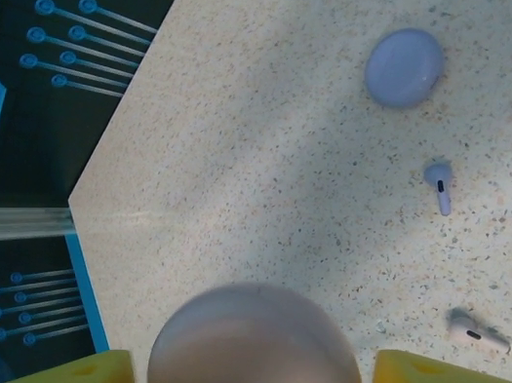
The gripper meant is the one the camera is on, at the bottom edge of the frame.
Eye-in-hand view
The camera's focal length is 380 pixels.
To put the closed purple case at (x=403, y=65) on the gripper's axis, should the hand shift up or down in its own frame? You'd move up.
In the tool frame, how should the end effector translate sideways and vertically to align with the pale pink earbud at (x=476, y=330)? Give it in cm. Go 13.5 cm right and 8.2 cm down.
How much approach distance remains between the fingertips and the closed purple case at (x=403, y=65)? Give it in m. 0.195 m more.
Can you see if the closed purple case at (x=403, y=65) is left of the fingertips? no
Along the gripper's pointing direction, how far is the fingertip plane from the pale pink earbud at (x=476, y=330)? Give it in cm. I'd say 10.8 cm.
